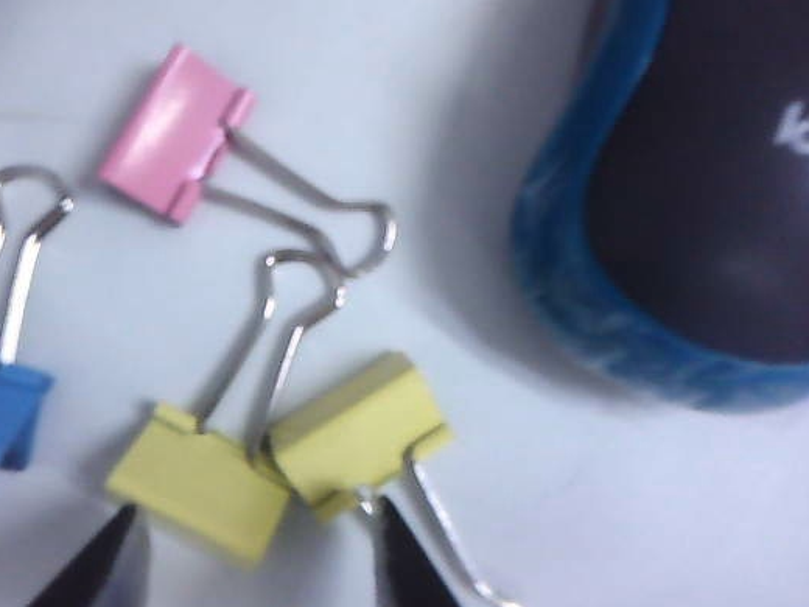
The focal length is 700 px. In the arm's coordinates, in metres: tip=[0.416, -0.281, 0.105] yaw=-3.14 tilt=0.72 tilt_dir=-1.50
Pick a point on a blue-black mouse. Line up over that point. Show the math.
Blue-black mouse: pixel (663, 217)
Spot straight below the gripper: (275, 503)
Offset right in the picture ≈ 0.052 m
Offset up in the picture ≈ 0.040 m
Picture right, in the arm's axes = (cos(yaw), sin(yaw)) = (cos(-3.14), sin(-3.14)) = (-1.000, -0.002)
Picture up, in the arm's axes = (-sin(yaw), cos(yaw)) = (0.002, -1.000)
Move = offset right × picture right + offset up × picture up = 0.052 × (-1.000, -0.002) + 0.040 × (0.002, -1.000) = (-0.052, -0.040) m
Goal = tip + move = (0.416, -0.281) + (-0.052, -0.040) = (0.364, -0.321) m
Distance to move = √((-0.052)² + (-0.040)²) = 0.066 m
Already lined up (within 0.02 m)? 0.066 ≥ 0.02, so no
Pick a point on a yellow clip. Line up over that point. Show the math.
Yellow clip: pixel (349, 439)
Spot straight below the gripper: (275, 503)
Offset right in the picture ≈ 0.012 m
Offset up in the picture ≈ 0.010 m
Picture right, in the arm's axes = (cos(yaw), sin(yaw)) = (cos(-3.14), sin(-3.14)) = (-1.000, -0.002)
Picture up, in the arm's axes = (-sin(yaw), cos(yaw)) = (0.002, -1.000)
Move = offset right × picture right + offset up × picture up = 0.012 × (-1.000, -0.002) + 0.010 × (0.002, -1.000) = (-0.012, -0.010) m
Goal = tip + move = (0.416, -0.281) + (-0.012, -0.010) = (0.404, -0.291) m
Distance to move = √((-0.012)² + (-0.010)²) = 0.016 m
Already lined up (within 0.02 m)? 0.016 < 0.02, so yes
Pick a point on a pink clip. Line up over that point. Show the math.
Pink clip: pixel (171, 143)
Spot straight below the gripper: (275, 503)
Offset right in the picture ≈ -0.018 m
Offset up in the picture ≈ 0.056 m
Picture right, in the arm's axes = (cos(yaw), sin(yaw)) = (cos(-3.14), sin(-3.14)) = (-1.000, -0.002)
Picture up, in the arm's axes = (-sin(yaw), cos(yaw)) = (0.002, -1.000)
Move = offset right × picture right + offset up × picture up = -0.018 × (-1.000, -0.002) + 0.056 × (0.002, -1.000) = (0.018, -0.056) m
Goal = tip + move = (0.416, -0.281) + (0.018, -0.056) = (0.434, -0.337) m
Distance to move = √(0.018² + (-0.056)²) = 0.059 m
Already lined up (within 0.02 m)? 0.059 ≥ 0.02, so no
